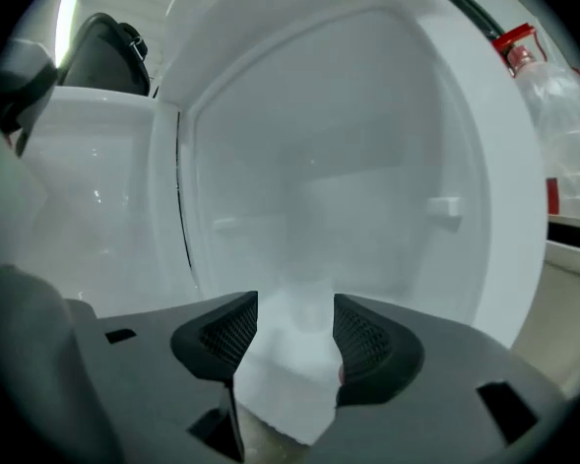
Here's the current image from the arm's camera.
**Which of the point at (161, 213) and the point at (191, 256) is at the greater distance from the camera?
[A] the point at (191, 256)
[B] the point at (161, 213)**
[A]

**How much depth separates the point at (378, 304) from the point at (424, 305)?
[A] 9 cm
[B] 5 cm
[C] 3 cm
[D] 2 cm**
[A]

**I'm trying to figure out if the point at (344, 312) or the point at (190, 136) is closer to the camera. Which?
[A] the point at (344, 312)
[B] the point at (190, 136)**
[A]

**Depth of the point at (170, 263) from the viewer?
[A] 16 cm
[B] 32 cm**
[A]

